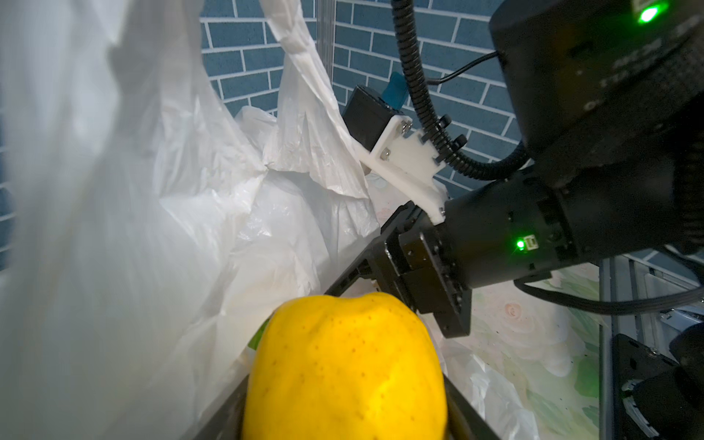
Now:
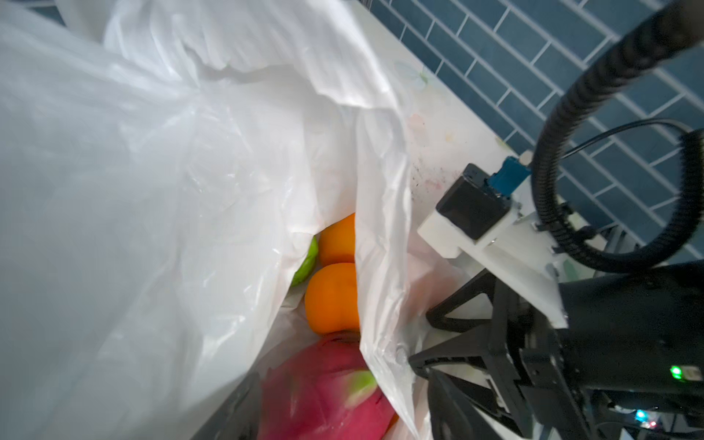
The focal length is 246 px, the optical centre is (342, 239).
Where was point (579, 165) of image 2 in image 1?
hidden
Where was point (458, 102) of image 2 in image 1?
hidden
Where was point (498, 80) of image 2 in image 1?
hidden
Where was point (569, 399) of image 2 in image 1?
moved
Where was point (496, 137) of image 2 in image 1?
hidden
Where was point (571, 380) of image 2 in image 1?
moved
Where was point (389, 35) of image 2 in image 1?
hidden
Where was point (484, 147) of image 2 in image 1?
hidden
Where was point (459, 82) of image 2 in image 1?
hidden
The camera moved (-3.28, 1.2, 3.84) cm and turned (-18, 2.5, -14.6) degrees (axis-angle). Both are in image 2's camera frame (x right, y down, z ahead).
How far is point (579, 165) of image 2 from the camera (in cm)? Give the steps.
Match in image 1: hidden, so can't triangulate
Estimated depth ~ 47.8 cm
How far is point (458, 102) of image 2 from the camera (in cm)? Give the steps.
Match in image 1: hidden, so can't triangulate
Estimated depth ~ 51.3 cm
